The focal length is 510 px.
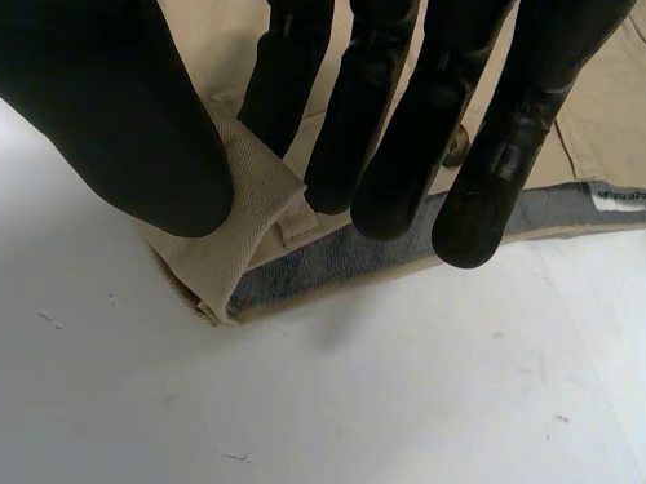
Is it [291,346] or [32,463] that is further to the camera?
[291,346]

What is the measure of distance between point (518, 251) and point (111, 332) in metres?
0.176

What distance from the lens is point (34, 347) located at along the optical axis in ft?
0.431

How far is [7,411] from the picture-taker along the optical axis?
125 mm

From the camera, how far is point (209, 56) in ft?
0.626

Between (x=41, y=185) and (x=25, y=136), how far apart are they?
0.016m

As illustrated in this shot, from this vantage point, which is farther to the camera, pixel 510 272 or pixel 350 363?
pixel 510 272

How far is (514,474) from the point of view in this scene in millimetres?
188

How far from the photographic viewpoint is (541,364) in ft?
0.704

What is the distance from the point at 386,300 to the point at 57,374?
0.110 meters

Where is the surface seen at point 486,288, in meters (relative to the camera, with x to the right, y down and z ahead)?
(0.068, 0.019, 0.214)

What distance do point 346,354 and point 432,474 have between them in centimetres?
5.0

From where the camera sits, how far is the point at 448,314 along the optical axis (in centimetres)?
19.9

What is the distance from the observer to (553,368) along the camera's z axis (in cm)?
21.7

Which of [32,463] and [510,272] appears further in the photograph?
[510,272]

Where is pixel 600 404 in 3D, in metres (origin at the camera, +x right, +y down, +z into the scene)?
(0.122, 0.072, 0.224)

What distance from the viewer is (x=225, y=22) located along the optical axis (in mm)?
198

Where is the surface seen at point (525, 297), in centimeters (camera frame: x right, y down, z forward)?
(8.8, 2.4, 22.4)

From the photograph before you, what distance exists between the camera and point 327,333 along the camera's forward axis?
171 mm

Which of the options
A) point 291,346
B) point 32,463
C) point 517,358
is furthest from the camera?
point 517,358

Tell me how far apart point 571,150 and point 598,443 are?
0.140 m

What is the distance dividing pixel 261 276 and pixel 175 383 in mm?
43

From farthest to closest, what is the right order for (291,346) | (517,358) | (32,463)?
(517,358) > (291,346) > (32,463)
